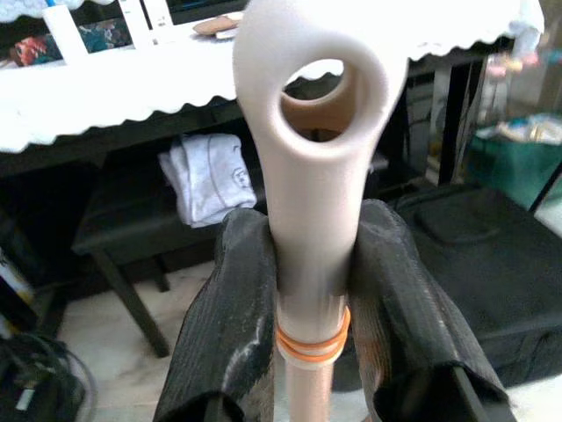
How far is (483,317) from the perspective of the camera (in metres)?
0.67

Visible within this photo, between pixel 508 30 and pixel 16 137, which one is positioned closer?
pixel 16 137

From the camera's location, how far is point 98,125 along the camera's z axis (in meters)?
0.64

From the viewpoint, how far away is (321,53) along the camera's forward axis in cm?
6.2

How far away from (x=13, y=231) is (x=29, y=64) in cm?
52.0

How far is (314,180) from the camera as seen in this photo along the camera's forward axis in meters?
0.07

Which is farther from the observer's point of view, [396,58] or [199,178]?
[199,178]

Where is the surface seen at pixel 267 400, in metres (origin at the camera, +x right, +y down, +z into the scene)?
(-0.003, 0.034, 0.063)

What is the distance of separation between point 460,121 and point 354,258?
1.03 metres

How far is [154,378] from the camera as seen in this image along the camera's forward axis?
902mm

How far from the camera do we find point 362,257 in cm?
7.8

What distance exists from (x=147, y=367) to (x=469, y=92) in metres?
1.11

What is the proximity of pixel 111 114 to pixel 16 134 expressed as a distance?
0.16 metres

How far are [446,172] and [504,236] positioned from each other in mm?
296

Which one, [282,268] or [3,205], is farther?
[3,205]

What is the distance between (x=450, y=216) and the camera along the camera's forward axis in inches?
36.66

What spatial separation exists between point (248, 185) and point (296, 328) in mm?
631

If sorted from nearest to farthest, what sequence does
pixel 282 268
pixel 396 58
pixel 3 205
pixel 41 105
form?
pixel 396 58 < pixel 282 268 < pixel 41 105 < pixel 3 205

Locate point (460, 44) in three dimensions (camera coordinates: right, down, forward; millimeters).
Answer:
(371, -343, 750)

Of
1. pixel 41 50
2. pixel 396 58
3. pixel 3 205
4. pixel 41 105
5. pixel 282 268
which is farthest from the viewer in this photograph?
pixel 3 205

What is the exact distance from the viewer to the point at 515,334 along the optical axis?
645 mm

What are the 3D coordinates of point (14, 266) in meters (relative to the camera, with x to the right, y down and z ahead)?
(-0.789, 0.174, 1.034)

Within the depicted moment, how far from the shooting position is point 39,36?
72.6 centimetres
